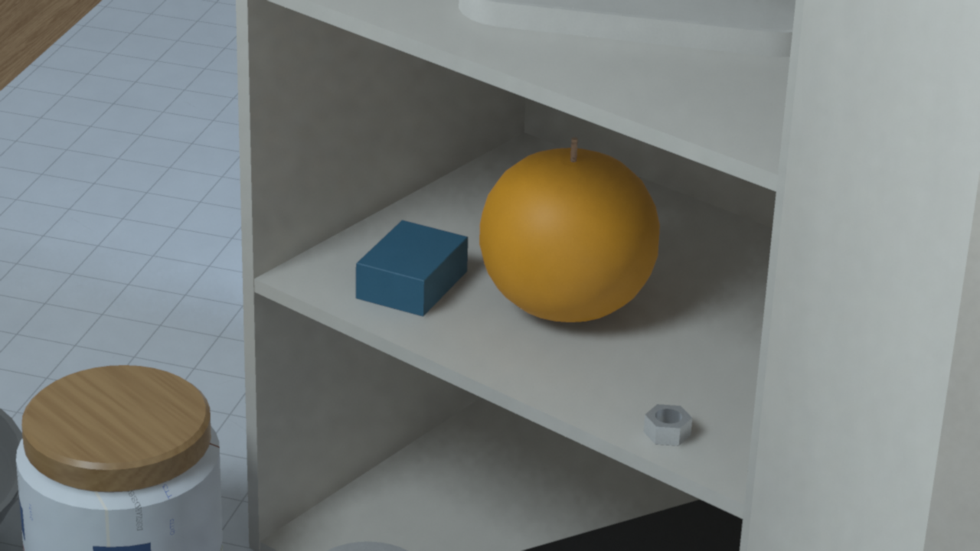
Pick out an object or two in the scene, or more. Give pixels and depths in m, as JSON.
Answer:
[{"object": "block", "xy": [412, 268], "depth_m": 1.017}]

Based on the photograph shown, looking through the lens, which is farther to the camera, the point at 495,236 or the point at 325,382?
the point at 325,382

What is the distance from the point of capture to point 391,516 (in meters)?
1.131

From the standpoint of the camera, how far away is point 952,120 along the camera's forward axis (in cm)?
57.0

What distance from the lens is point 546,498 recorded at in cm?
114.7

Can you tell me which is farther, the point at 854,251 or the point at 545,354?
the point at 545,354

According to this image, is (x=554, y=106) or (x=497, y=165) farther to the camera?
(x=497, y=165)

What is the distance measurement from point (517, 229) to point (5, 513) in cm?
27.0

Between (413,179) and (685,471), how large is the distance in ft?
0.807

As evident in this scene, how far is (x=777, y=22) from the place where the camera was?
0.941 meters

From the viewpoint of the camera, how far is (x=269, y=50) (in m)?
0.996

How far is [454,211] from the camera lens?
1.098 m

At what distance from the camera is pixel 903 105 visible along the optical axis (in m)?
0.629

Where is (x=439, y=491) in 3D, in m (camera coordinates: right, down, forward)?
(-0.024, 0.103, 1.149)

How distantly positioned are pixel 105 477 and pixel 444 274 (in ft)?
0.545

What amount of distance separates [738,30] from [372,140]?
217mm

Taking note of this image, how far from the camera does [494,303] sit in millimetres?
1029

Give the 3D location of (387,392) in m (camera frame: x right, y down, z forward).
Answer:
(-0.049, 0.056, 1.153)
